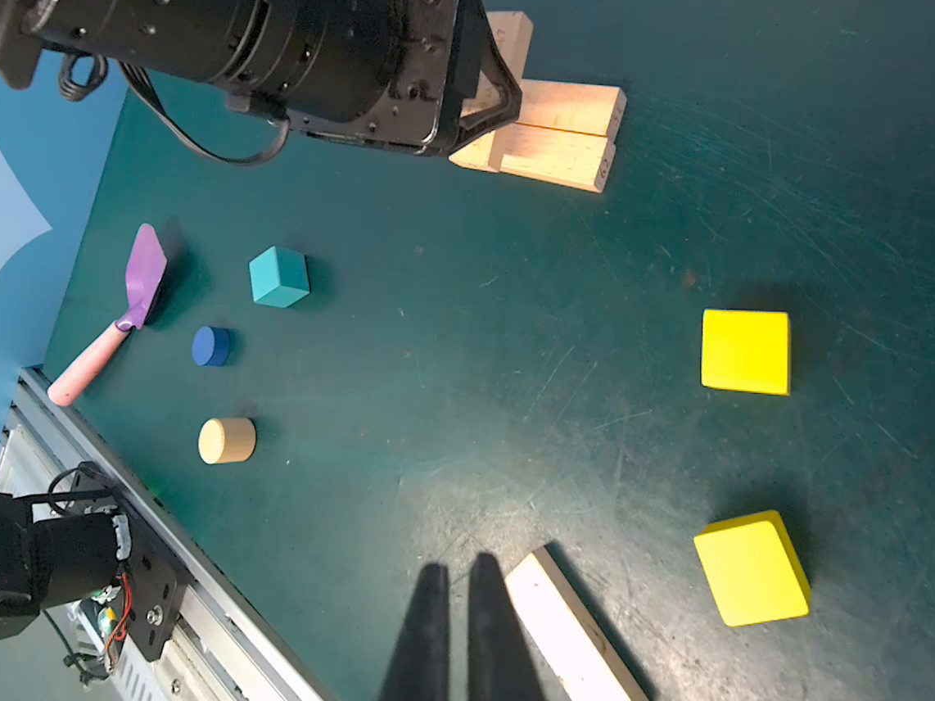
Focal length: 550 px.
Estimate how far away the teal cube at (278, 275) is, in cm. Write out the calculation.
Actual span: about 4.2 cm
Endpoints: (274, 246), (283, 307)
Apparent span = sqrt((283 - 274)^2 + (307 - 246)^2) = 62 px
Distance = focal length * actual span / apparent span = 550 * 4.2 / 62 = 37.3 cm
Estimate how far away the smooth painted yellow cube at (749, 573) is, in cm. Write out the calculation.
Actual span: about 3.2 cm
Endpoints: (711, 587), (797, 556)
Apparent span = sqrt((797 - 711)^2 + (587 - 556)^2) = 91 px
Distance = focal length * actual span / apparent span = 550 * 3.2 / 91 = 19.3 cm
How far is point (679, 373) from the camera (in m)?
0.260
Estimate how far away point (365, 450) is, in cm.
35.8
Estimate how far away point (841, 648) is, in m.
0.211
